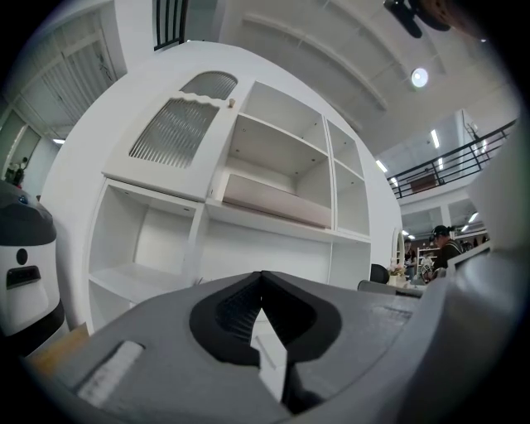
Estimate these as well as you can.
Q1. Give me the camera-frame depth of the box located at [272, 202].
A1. 12 in

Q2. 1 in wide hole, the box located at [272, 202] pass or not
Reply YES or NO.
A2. NO

